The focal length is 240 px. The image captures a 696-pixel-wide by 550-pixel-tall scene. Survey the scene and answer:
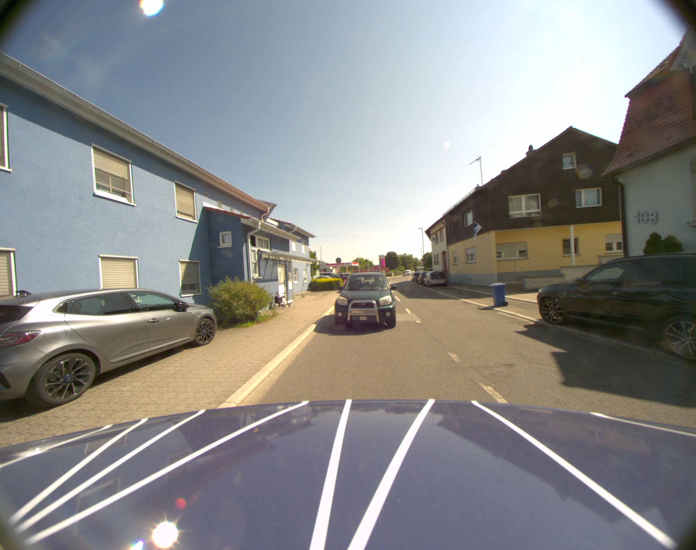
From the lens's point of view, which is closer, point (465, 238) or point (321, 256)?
point (465, 238)

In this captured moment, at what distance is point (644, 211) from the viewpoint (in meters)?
8.03

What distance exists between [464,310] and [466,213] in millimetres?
15071

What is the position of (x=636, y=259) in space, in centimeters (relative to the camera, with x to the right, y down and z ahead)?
(984, -61, 839)

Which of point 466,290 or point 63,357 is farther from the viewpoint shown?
point 466,290

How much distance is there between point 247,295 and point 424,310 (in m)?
7.19

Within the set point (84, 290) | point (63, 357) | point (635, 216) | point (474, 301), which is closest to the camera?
point (63, 357)

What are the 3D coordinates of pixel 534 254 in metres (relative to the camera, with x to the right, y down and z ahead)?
(14.04, -1.72, 18.55)

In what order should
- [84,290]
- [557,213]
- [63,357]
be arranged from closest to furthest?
[63,357] → [84,290] → [557,213]

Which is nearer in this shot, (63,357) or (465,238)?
(63,357)

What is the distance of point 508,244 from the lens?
19067mm

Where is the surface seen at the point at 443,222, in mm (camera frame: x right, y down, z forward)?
(10952, -6415, 28441)

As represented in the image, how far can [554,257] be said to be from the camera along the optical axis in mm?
18232

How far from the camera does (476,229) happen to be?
18.0 meters

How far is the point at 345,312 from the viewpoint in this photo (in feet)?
22.4

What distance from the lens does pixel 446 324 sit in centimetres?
798

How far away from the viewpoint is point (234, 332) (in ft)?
24.6

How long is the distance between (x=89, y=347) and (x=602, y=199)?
2580 centimetres

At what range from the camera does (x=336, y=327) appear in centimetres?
716

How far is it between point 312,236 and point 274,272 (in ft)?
40.5

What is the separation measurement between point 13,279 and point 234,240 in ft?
18.2

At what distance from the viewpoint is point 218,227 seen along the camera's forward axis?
32.0ft

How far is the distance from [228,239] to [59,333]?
7.23 meters
